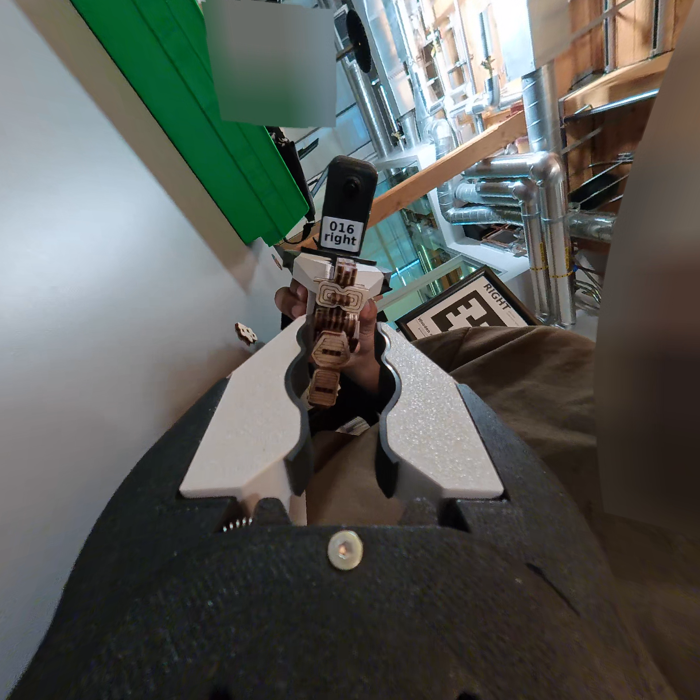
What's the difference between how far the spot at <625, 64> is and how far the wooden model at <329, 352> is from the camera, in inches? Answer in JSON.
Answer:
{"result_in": 81.6}
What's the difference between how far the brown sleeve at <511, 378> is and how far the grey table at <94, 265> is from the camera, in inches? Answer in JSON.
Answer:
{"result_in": 8.4}
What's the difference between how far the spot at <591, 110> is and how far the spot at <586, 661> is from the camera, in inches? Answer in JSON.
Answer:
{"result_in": 79.1}
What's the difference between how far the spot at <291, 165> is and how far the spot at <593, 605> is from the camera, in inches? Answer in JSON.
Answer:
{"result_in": 56.6}
